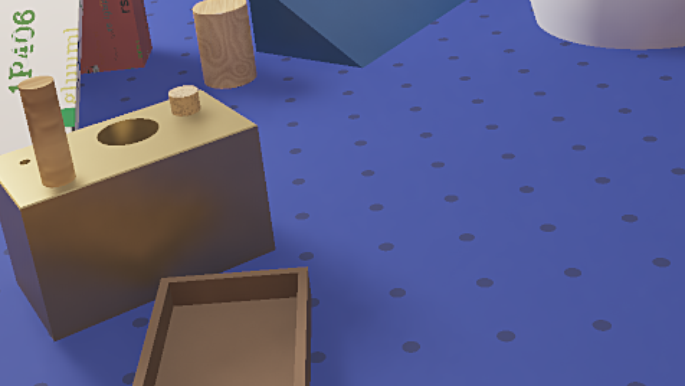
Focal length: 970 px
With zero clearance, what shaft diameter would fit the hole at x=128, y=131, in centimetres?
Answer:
approximately 2.4 centimetres
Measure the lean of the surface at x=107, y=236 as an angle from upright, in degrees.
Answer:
approximately 0 degrees
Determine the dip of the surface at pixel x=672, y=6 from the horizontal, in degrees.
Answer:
approximately 80 degrees
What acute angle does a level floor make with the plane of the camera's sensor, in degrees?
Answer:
approximately 61 degrees
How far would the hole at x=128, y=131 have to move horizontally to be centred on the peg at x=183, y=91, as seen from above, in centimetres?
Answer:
approximately 2.6 centimetres
